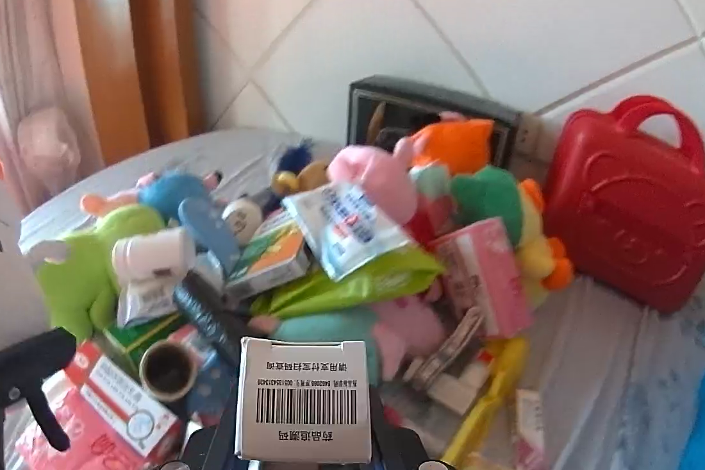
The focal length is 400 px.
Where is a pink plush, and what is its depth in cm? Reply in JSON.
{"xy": [381, 174], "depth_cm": 37.1}
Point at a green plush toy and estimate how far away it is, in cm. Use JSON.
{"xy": [79, 286], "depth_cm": 39.0}
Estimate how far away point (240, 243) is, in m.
0.442
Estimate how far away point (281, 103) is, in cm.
83.4
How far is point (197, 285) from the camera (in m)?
0.338
